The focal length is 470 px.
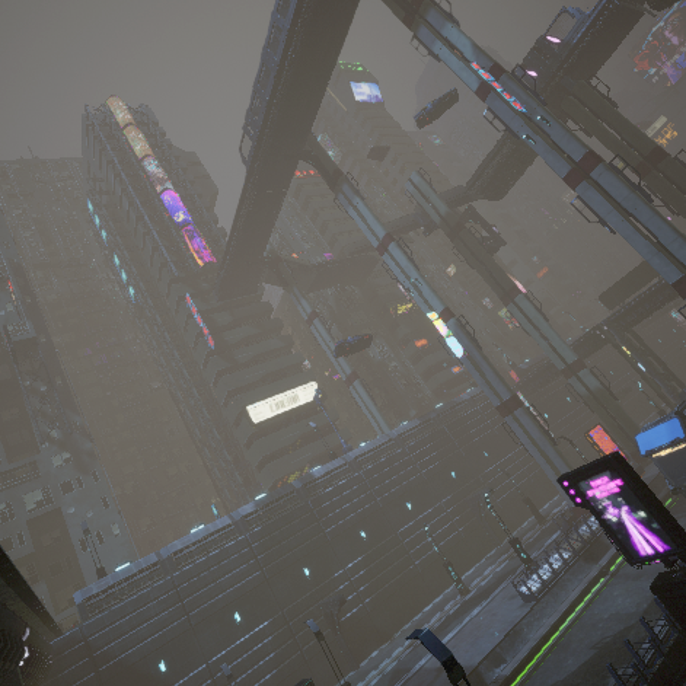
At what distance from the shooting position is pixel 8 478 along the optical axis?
43.8m

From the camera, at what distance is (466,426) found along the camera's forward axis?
51504 millimetres

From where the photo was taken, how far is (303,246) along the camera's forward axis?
74.5 metres

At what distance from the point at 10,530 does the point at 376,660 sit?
3431 centimetres

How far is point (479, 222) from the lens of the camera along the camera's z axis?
5533 cm

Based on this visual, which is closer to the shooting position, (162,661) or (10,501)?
(162,661)

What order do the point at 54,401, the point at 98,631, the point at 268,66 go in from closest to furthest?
the point at 98,631 < the point at 268,66 < the point at 54,401

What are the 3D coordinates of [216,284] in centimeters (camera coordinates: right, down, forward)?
(-1653, -753, 5933)

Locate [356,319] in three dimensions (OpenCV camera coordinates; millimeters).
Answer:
(1737, -3495, 70192)

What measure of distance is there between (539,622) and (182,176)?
6937cm

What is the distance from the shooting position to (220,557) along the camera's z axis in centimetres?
3401

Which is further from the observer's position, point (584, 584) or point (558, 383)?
point (558, 383)

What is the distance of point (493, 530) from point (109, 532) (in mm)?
36800

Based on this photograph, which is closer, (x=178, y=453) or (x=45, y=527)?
(x=45, y=527)

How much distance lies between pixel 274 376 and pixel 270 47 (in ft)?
119

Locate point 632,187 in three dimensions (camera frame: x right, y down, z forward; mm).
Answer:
(16664, -9022, 28282)

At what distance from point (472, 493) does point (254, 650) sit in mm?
25077

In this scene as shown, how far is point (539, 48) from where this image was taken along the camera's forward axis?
141 feet

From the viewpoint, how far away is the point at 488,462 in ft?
164

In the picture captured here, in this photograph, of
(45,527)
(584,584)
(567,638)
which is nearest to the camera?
(567,638)

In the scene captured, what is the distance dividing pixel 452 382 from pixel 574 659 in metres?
49.1

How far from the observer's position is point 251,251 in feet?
185

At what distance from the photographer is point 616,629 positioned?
21.2 meters
